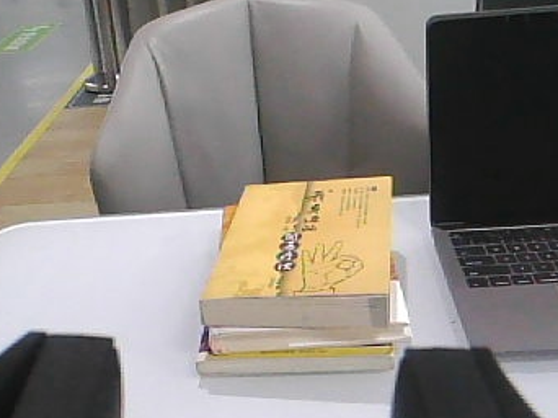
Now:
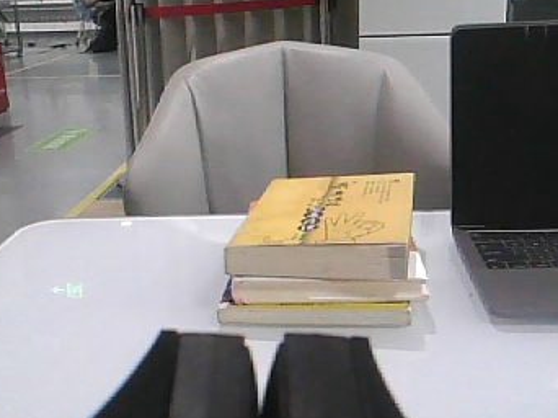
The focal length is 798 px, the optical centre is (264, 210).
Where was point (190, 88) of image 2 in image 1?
[152, 54]
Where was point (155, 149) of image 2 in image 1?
[121, 126]
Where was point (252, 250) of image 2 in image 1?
[228, 303]
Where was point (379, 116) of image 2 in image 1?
[352, 74]
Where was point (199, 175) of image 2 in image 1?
[169, 145]
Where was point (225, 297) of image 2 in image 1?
[203, 346]
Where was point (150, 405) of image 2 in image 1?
on the gripper
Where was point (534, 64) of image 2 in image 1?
[515, 55]
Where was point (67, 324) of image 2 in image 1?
hidden
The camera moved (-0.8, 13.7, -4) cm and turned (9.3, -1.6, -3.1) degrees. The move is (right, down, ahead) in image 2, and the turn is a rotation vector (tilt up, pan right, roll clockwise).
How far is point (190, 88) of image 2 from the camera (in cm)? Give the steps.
In image 1: (152, 54)
Lens distortion: small
Without the rotation = (152, 54) rotated by (-9.3, 1.6, 3.1) degrees = (181, 181)
Shift in y = 181 - 88 = 93 px
Pixels from centre = 181 - 210 = -29 px
Depth = (focal length · move down - pixels from centre · move ahead) / shift = (798 · 13.7 - (-29) · (-4)) / 93 = (10932.6 - 116) / 93 = 10816.6 / 93 = 116.3 cm
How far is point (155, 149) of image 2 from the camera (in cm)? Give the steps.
In image 1: (121, 126)
Lens distortion: small
Without the rotation = (121, 126) rotated by (-9.3, 1.6, 3.1) degrees = (146, 249)
Shift in y = 249 - 149 = 100 px
Pixels from centre = 249 - 210 = 39 px
Depth = (focal length · move down - pixels from centre · move ahead) / shift = (798 · 13.7 - 39 · (-4)) / 100 = (10932.6 - (-156)) / 100 = 11088.6 / 100 = 110.9 cm
